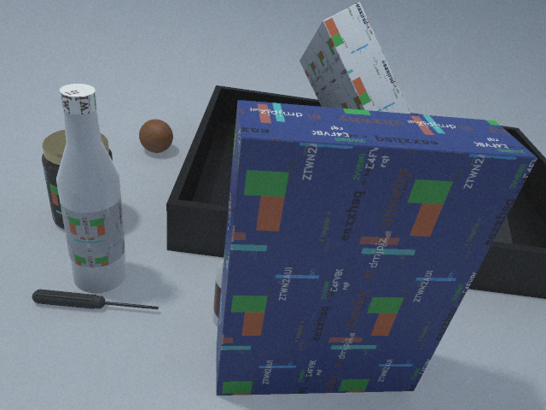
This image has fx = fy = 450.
**Question:** Tell me which of the bottle at [90, 196] and the point at [162, 40] is more distant from the lens.
**Answer:** The point at [162, 40]

**Question:** please estimate depth for the ball at [155, 136]
Roughly is fine.
**Answer:** About 75 centimeters

**Question:** What depth does the camera see the box at [351, 66] at? Roughly is fine.
**Answer:** About 60 centimeters

**Question:** How far from the bottle at [90, 196] is the box at [351, 66]? Roughly is fine.
**Answer:** About 37 centimeters

